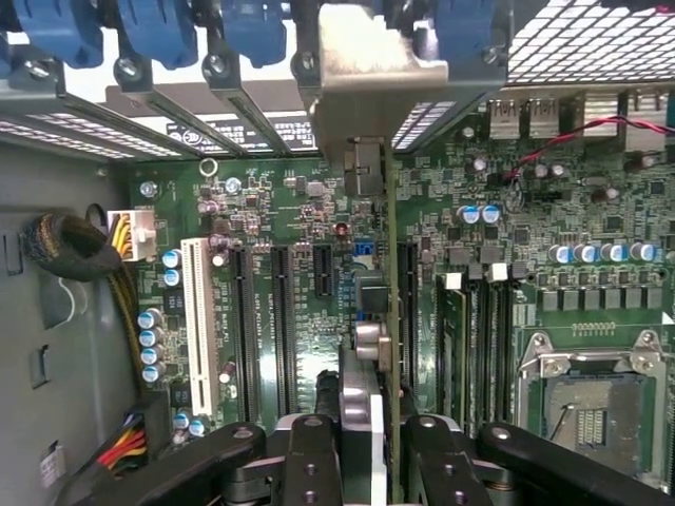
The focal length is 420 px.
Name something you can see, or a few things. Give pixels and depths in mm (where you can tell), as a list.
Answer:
- gpu (372, 317)
- green motherboard (273, 210): 204 mm

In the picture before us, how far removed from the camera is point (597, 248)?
204 millimetres

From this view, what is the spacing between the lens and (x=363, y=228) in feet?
0.671

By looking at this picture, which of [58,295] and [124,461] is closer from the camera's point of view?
[58,295]

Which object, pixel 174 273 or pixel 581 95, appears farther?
pixel 174 273

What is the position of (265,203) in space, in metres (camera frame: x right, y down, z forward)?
(-0.035, -0.026, 0.204)

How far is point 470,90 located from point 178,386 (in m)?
0.190

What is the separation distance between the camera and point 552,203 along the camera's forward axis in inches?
7.98

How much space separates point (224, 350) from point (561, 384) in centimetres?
17.3

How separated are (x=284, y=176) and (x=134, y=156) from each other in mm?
67

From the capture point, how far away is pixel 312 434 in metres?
0.099

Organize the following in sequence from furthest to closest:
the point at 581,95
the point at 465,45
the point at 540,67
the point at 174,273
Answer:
the point at 174,273, the point at 581,95, the point at 540,67, the point at 465,45

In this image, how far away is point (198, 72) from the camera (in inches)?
3.70

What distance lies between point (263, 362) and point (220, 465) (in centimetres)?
12.0

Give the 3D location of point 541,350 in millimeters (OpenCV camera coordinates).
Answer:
(104, 47, 210)

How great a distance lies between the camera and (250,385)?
0.210 meters

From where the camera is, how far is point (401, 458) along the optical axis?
0.353ft

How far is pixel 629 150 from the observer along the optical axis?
172 millimetres
